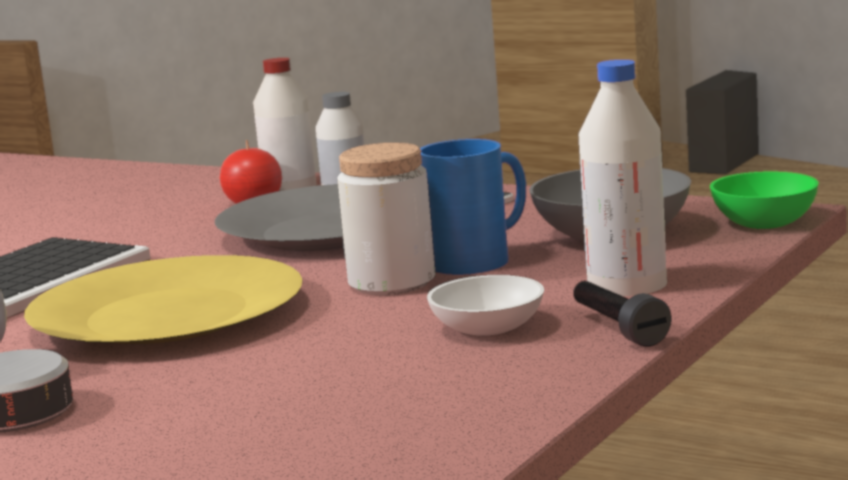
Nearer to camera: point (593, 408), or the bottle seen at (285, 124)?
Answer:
point (593, 408)
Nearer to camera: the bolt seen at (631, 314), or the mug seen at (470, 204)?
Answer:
bolt
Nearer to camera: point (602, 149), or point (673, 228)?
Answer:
point (602, 149)
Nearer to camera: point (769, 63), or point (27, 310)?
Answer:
point (27, 310)
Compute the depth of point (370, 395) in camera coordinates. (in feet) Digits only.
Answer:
3.7
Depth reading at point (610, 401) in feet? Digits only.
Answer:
3.6
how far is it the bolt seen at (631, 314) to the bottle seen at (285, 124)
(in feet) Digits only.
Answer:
2.2
